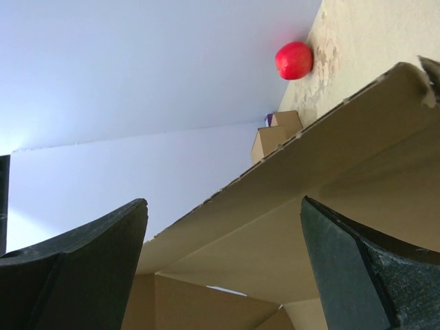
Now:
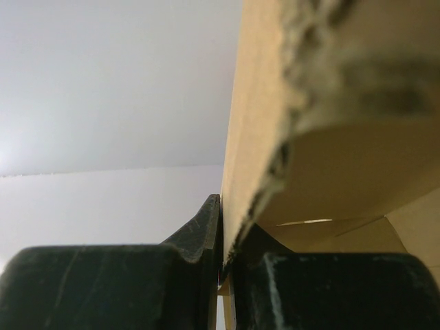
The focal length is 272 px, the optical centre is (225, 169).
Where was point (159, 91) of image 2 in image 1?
[178, 65]
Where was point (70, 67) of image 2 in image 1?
[85, 52]
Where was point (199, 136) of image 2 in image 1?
[219, 101]
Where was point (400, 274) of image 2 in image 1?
on the gripper
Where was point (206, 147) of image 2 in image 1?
[225, 110]
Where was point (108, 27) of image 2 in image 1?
[123, 10]
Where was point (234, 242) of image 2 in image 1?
on the gripper
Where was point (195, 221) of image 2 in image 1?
on the gripper
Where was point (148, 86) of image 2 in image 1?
[167, 62]
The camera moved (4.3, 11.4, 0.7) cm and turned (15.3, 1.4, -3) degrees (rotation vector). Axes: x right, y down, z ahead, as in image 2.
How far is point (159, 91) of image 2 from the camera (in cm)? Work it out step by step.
In image 1: (178, 65)
Lens distortion: small
Without the rotation = (178, 65) rotated by (-15.3, -1.4, 3) degrees = (178, 140)
Shift in y = 140 − 91 = 49 px
Pixels from centre = 140 − 169 = -29 px
Depth = (focal length × move down − pixels from centre × move ahead) / shift = (272 × 11.4 − (-29) × 0.7) / 49 = (3100.8 − (-20.3)) / 49 = 3121.1 / 49 = 63.7 cm
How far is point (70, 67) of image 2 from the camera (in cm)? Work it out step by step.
In image 1: (85, 52)
Lens distortion: small
Without the rotation = (85, 52) rotated by (-15.3, -1.4, 3) degrees = (92, 123)
Shift in y = 123 − 67 = 56 px
Pixels from centre = 123 − 169 = -46 px
Depth = (focal length × move down − pixels from centre × move ahead) / shift = (272 × 11.4 − (-46) × 0.7) / 56 = (3100.8 − (-32.2)) / 56 = 3133 / 56 = 55.9 cm
